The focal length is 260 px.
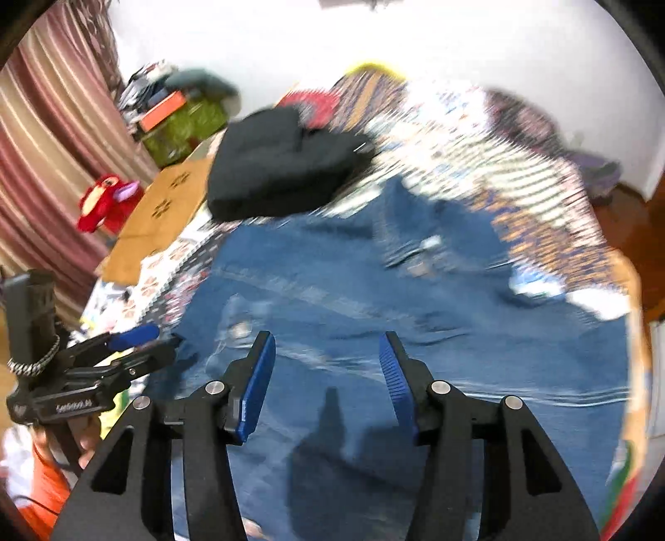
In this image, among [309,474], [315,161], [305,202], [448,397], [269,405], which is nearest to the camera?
[448,397]

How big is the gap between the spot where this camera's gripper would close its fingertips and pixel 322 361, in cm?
10.8

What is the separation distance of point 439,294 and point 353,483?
0.651ft

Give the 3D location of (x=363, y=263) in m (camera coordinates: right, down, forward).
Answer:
(0.043, -0.013, 0.287)

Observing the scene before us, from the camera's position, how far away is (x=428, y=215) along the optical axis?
0.909ft

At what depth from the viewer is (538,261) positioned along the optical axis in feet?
0.849

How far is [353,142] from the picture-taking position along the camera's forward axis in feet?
1.085

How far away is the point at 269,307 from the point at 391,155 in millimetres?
283

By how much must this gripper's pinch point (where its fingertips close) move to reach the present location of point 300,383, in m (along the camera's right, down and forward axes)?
(-0.024, 0.064, 0.092)

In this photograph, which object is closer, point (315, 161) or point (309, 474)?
point (309, 474)

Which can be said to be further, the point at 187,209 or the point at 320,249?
the point at 187,209

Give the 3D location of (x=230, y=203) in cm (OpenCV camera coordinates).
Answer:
(-15.0, -11.5, 38.2)

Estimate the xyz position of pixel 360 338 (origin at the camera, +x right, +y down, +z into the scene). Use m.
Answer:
(0.034, 0.059, 0.235)

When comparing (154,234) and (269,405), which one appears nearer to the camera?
(269,405)

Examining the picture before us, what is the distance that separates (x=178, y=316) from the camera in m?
0.320

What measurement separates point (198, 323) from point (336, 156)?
0.275 metres

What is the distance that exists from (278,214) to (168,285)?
0.203 metres

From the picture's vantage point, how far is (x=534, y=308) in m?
0.213

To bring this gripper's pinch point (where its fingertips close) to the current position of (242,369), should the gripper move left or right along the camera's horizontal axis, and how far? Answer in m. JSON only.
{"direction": "left", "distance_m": 0.031}

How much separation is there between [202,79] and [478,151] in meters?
1.483

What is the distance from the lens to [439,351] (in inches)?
8.45

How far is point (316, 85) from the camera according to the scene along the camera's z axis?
53.9cm

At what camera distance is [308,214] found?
0.356m

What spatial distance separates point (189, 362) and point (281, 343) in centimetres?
11.9

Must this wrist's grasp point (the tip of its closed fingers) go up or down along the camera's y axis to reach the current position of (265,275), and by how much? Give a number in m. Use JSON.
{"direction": "up", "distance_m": 0.036}

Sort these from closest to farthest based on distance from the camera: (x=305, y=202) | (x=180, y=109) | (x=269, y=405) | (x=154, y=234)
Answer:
(x=269, y=405) → (x=305, y=202) → (x=154, y=234) → (x=180, y=109)

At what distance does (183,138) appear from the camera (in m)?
1.155
